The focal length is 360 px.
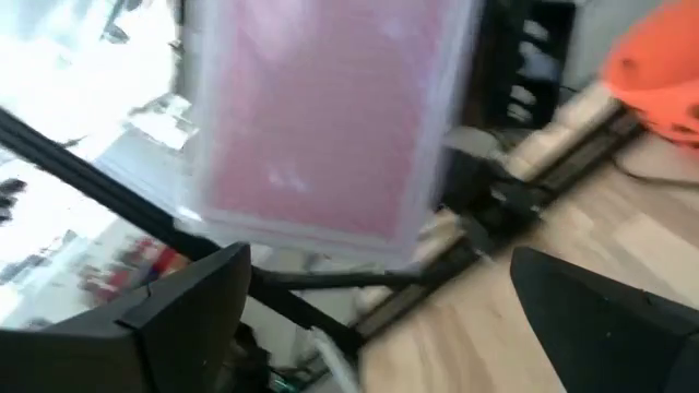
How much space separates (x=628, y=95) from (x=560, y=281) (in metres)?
0.417

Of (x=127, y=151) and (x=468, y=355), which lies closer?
(x=468, y=355)

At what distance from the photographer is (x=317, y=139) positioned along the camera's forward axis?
87 mm

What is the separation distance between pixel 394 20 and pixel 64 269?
4049 millimetres

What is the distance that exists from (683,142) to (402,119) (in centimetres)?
48.2

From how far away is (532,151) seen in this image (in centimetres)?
65.6

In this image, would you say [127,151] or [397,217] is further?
[127,151]

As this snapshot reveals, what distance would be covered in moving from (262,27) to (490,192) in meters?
0.544

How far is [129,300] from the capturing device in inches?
2.67

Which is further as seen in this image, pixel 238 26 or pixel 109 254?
pixel 109 254

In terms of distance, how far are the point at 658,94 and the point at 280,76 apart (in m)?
0.427

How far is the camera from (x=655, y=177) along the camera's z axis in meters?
0.441

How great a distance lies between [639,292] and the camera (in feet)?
0.244

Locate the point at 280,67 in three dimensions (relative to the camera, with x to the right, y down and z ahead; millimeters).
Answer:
(-16, -31, 83)

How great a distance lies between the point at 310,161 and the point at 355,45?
29 mm

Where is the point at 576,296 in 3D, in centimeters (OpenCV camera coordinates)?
(5.1, 2.2, 8.0)

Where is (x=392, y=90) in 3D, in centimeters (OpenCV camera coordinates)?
(1.0, -2.6, 8.4)

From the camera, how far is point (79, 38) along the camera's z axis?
11.147ft

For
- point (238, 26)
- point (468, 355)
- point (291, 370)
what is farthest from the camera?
point (291, 370)

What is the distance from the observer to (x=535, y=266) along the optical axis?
9.4cm

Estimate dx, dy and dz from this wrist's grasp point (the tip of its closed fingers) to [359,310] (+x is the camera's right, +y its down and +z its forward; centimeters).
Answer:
(1.0, 21.5, 62.8)

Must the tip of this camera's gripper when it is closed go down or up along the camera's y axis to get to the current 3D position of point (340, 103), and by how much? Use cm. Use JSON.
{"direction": "up", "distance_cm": 4.1}

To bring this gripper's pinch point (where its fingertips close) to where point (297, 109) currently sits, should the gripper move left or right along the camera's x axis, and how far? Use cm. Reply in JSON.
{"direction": "left", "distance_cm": 2.3}

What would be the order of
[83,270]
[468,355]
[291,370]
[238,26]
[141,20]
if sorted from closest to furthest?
[238,26] → [468,355] → [291,370] → [83,270] → [141,20]

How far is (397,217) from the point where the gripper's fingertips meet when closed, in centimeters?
2.2

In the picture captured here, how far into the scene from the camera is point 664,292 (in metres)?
0.363

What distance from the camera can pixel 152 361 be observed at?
0.204 feet
